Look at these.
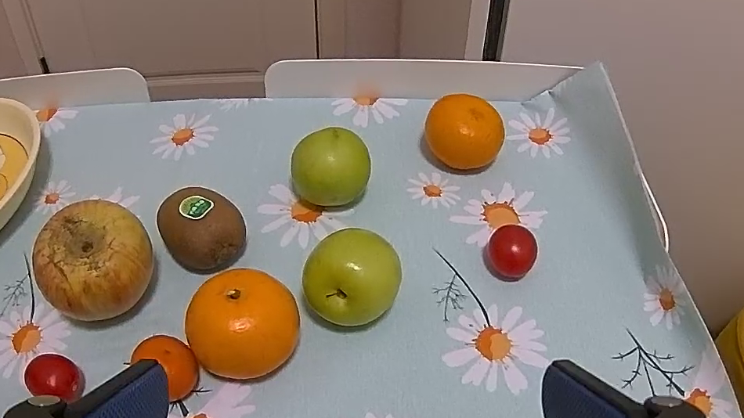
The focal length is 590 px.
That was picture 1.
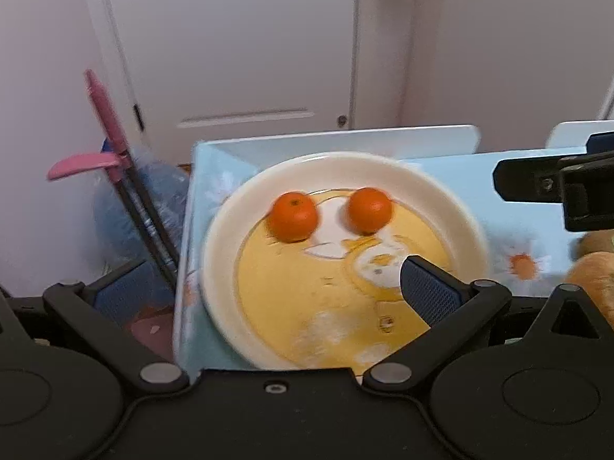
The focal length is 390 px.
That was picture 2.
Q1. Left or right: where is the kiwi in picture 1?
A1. left

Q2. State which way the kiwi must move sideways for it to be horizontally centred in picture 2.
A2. left

